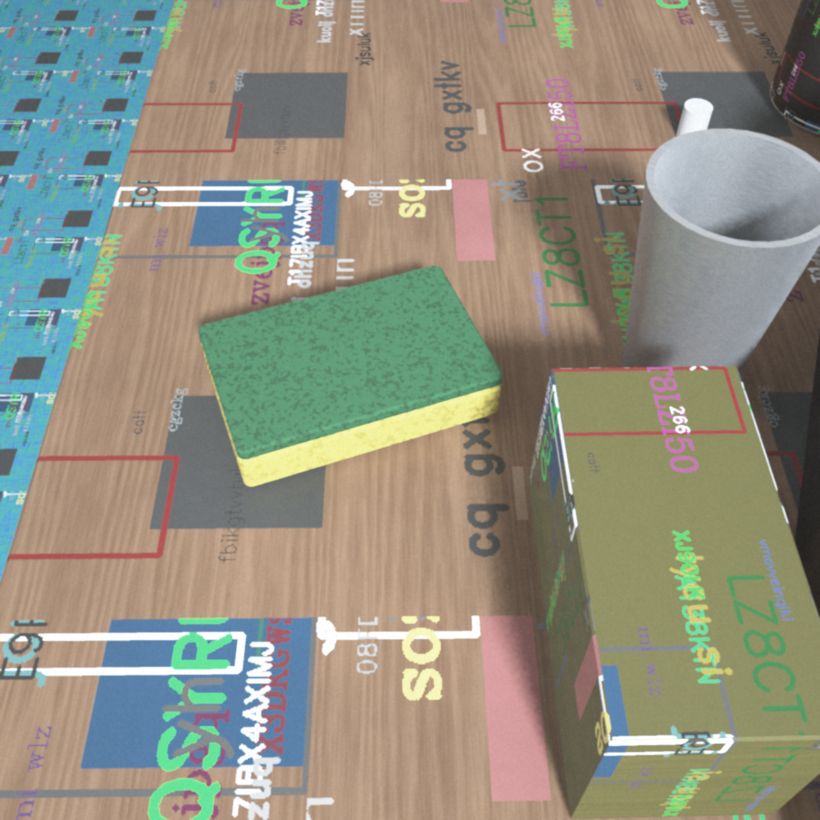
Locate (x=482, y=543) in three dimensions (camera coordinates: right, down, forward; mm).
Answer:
(27, 50, 343)

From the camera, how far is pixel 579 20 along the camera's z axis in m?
0.582

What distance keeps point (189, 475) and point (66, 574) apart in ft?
0.191

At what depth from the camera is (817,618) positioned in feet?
0.815

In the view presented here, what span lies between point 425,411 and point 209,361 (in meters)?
0.089

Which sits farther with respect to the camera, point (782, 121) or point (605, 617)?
point (782, 121)

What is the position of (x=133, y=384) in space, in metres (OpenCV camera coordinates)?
(-0.119, -0.011, 0.391)

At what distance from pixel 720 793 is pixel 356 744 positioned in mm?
112

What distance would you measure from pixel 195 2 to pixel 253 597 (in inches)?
17.12

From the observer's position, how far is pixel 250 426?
34.6cm

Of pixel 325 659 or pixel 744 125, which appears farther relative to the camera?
pixel 744 125

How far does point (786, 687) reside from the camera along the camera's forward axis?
0.775ft

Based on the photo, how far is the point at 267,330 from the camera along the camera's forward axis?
1.238ft

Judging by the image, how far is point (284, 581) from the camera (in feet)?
1.092

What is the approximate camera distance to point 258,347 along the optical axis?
14.62 inches

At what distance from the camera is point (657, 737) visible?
228mm

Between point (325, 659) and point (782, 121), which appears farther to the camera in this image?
point (782, 121)
